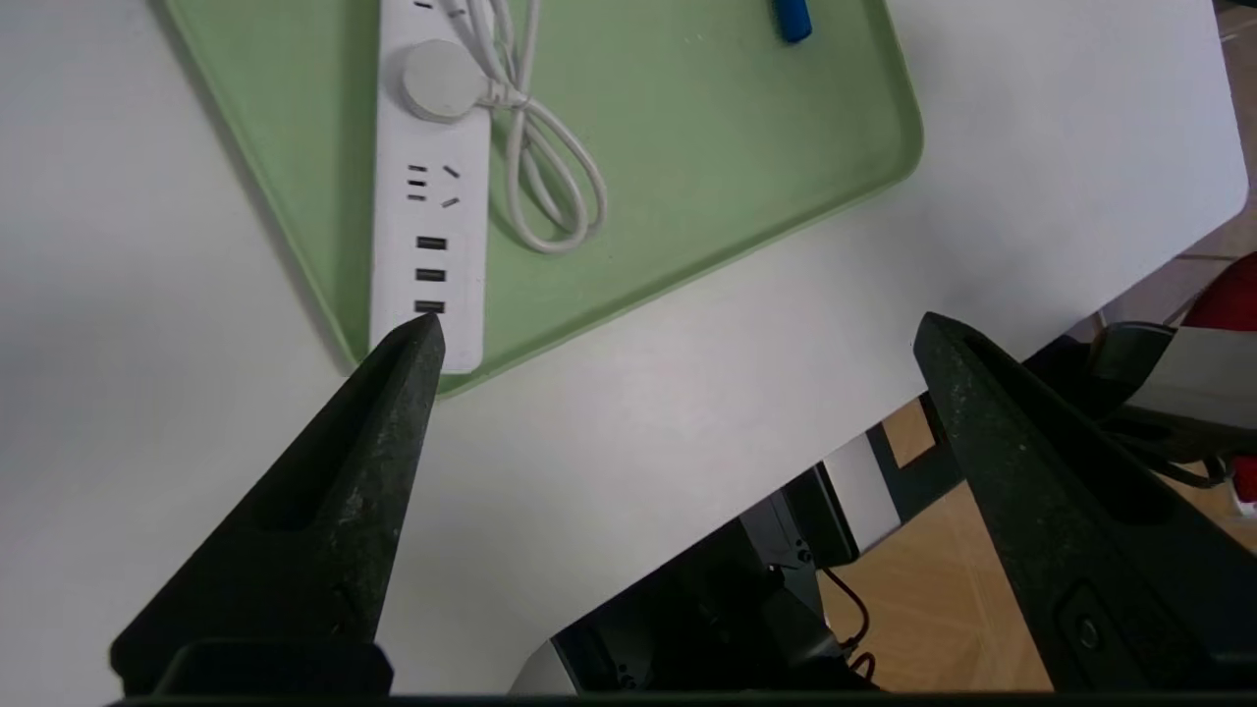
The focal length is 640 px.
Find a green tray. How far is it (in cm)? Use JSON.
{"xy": [743, 131], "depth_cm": 37.7}
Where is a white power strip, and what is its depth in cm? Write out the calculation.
Pixel: (429, 242)
Endpoints: (375, 184), (488, 187)
Span in pixels = sqrt((488 - 375)^2 + (187 - 184)^2) = 113 px
Actual span ≈ 4.9 cm
Distance from the camera = focal length * actual span / span in pixels = 640 * 4.9 / 113 = 27.8 cm
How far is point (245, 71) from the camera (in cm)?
27.8
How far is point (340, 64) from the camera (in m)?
0.293
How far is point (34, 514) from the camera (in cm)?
25.5
